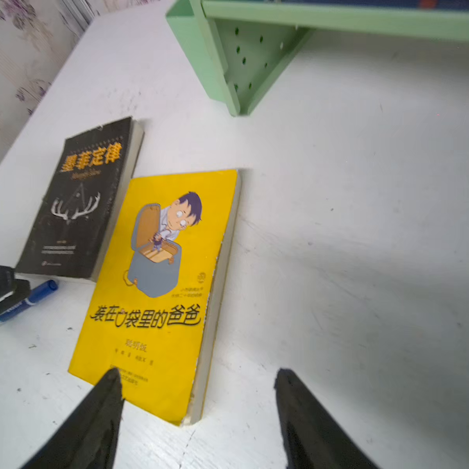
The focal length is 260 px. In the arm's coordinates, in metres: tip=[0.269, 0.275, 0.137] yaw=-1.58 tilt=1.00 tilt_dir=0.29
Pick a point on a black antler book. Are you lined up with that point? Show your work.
Black antler book: pixel (75, 220)
Going straight down, the gripper lands at: (262, 377)
Gap right in the image: about -0.219 m
Gap up in the image: about 0.170 m
Image right, in the arm's axes = (cos(yaw), sin(yaw)) = (cos(-1.58), sin(-1.58)) = (-0.009, -1.000)
Image up, in the arm's axes = (-sin(yaw), cos(yaw)) = (1.000, -0.009)
Move = gap right * image right + gap up * image up = -0.219 * (-0.009, -1.000) + 0.170 * (1.000, -0.009) = (0.172, 0.217) m
New position = tip + move = (0.269, 0.275) + (0.172, 0.217) = (0.441, 0.492) m
Distance to move = sqrt(0.172^2 + 0.217^2) = 0.277 m
Lined up (within 0.02 m)? 0.277 >= 0.02, so no
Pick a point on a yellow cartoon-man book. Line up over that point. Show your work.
Yellow cartoon-man book: pixel (153, 313)
Going straight down, the gripper lands at: (262, 377)
Gap right in the image: about -0.091 m
Gap up in the image: about 0.050 m
Image right, in the arm's axes = (cos(yaw), sin(yaw)) = (cos(-1.58), sin(-1.58)) = (-0.009, -1.000)
Image up, in the arm's axes = (-sin(yaw), cos(yaw)) = (1.000, -0.009)
Move = gap right * image right + gap up * image up = -0.091 * (-0.009, -1.000) + 0.050 * (1.000, -0.009) = (0.051, 0.091) m
New position = tip + move = (0.269, 0.275) + (0.051, 0.091) = (0.320, 0.366) m
Distance to move = sqrt(0.051^2 + 0.091^2) = 0.104 m
Already lined up (within 0.02 m)? 0.104 >= 0.02, so no
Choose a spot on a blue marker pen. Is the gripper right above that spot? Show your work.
Blue marker pen: pixel (49, 287)
Going straight down, the gripper lands at: (262, 377)
Gap right in the image: about -0.245 m
Gap up in the image: about 0.092 m
Image right, in the arm's axes = (cos(yaw), sin(yaw)) = (cos(-1.58), sin(-1.58)) = (-0.009, -1.000)
Image up, in the arm's axes = (-sin(yaw), cos(yaw)) = (1.000, -0.009)
Move = gap right * image right + gap up * image up = -0.245 * (-0.009, -1.000) + 0.092 * (1.000, -0.009) = (0.094, 0.244) m
New position = tip + move = (0.269, 0.275) + (0.094, 0.244) = (0.363, 0.519) m
Distance to move = sqrt(0.094^2 + 0.244^2) = 0.261 m
Lined up (within 0.02 m)? 0.261 >= 0.02, so no
